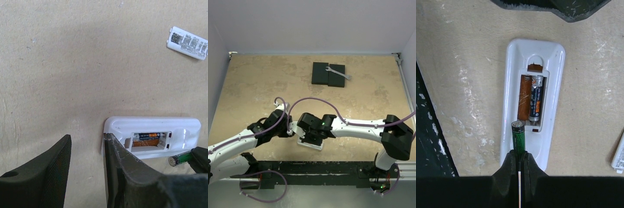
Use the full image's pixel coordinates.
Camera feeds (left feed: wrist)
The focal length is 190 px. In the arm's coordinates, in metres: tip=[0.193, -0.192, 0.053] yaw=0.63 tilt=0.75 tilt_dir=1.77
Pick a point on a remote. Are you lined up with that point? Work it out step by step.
Remote: at (184, 128)
Spot straight below the gripper: (75, 122)
Gap right in the picture ~ 0.127 m
Gap up in the picture ~ -0.014 m
Picture right, in the arm's axes = (cos(yaw), sin(yaw)) = (cos(0.63), sin(0.63)) = (0.808, 0.589)
Picture up, in the arm's axes = (-sin(yaw), cos(yaw)) = (-0.589, 0.808)
Move = gap right * picture right + gap up * picture up = 0.127 * (0.808, 0.589) + (-0.014) * (-0.589, 0.808) = (0.111, 0.063) m
Target = tip + move = (0.193, -0.192) + (0.111, 0.063) = (0.304, -0.129) m
Distance to move = sqrt(0.111**2 + 0.063**2) = 0.128 m
Lined up (within 0.02 m)? 0.128 >= 0.02, so no
